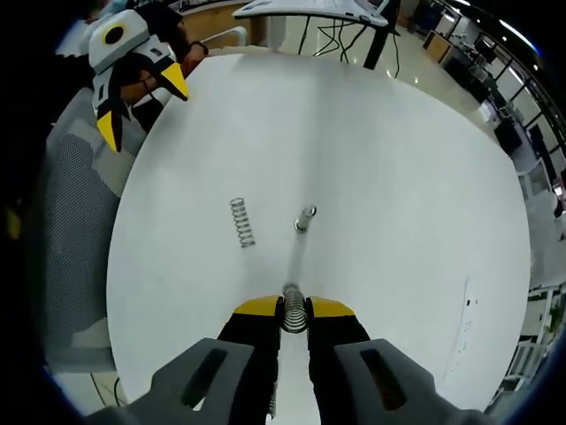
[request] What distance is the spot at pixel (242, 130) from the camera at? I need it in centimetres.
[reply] 23.5cm
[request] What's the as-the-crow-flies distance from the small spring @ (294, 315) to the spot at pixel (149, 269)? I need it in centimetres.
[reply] 19.4cm
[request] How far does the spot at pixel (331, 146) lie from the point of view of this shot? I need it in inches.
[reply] 9.2in
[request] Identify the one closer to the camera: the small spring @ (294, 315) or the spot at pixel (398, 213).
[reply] the small spring @ (294, 315)
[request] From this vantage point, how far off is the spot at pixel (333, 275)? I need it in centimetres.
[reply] 19.1cm
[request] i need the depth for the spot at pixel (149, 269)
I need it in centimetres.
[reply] 17.8cm
